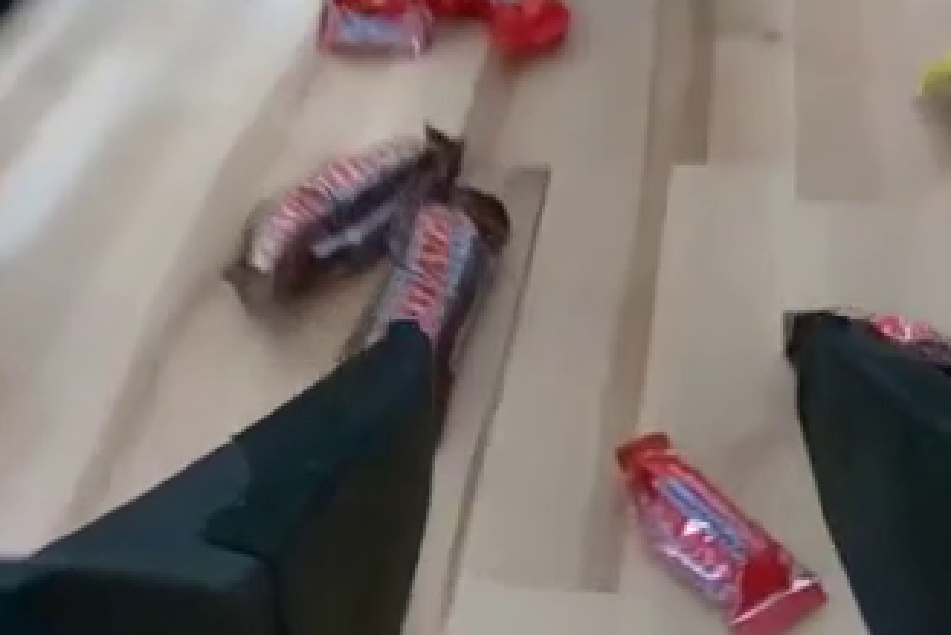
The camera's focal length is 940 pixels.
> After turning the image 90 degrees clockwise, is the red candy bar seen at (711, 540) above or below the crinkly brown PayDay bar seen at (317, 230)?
below
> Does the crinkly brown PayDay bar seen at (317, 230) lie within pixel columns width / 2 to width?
no
